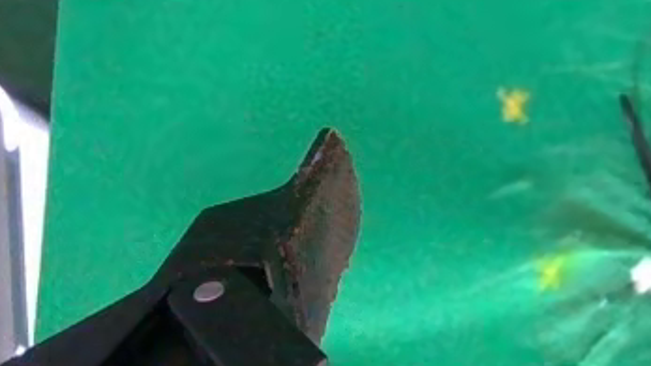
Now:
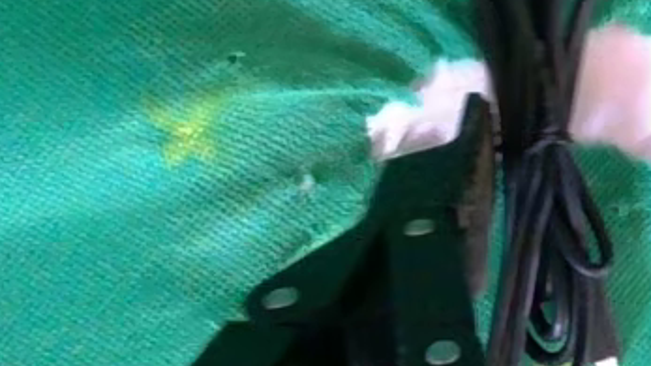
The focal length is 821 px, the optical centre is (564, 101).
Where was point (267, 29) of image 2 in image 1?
[585, 221]
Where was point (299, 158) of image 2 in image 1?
[600, 289]
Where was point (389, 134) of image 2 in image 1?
[642, 277]
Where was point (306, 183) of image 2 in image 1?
[603, 302]
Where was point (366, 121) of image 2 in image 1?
[630, 270]
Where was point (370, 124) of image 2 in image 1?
[632, 272]
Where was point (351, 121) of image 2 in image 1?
[624, 270]
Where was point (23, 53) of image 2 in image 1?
[471, 232]
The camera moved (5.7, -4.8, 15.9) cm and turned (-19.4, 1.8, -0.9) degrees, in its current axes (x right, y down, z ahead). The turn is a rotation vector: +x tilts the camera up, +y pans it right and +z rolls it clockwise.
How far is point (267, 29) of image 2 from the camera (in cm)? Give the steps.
Match in image 1: (585, 221)
Lens distortion: small
Without the rotation = (585, 221) rotated by (19.4, -1.8, 0.9) degrees = (559, -60)
Parallax in x = 559 − 267 = 292 px
Pixels from centre = 559 − 564 = -5 px
Depth = (focal length × move right − pixels from centre × move ahead) / parallax = (821 × 5.7 − (-5) × 15.9) / 292 = (4679.7 − (-79.5)) / 292 = 4759.2 / 292 = 16.3 cm
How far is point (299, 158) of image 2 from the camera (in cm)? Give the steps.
Match in image 1: (600, 289)
Lens distortion: small
Without the rotation = (600, 289) rotated by (19.4, -1.8, 0.9) degrees = (573, 8)
Parallax in x = 573 − 299 = 274 px
Pixels from centre = 573 − 564 = 9 px
Depth = (focal length × move right − pixels from centre × move ahead) / parallax = (821 × 5.7 − 9 × 15.9) / 274 = (4679.7 − 143.1) / 274 = 4536.6 / 274 = 16.6 cm
